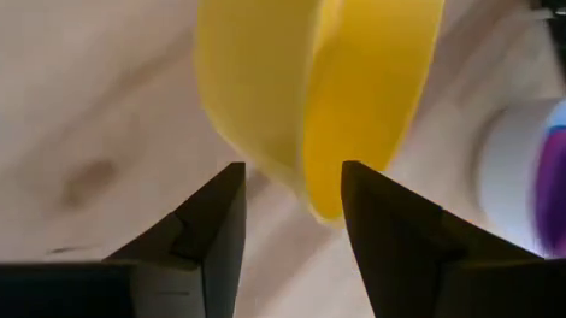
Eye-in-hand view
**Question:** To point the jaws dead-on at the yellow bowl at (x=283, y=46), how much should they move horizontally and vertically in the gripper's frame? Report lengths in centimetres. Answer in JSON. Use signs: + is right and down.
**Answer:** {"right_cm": -0.5, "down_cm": -3.7}

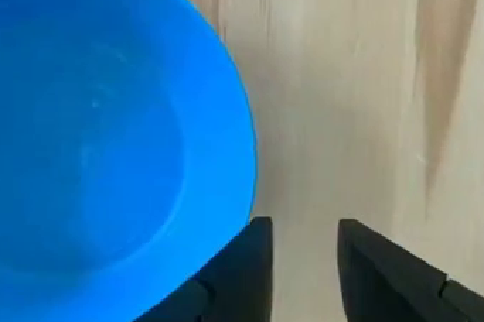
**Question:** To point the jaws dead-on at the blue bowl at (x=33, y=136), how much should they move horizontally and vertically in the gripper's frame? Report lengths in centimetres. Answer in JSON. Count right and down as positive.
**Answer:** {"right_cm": -9.1, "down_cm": -1.1}

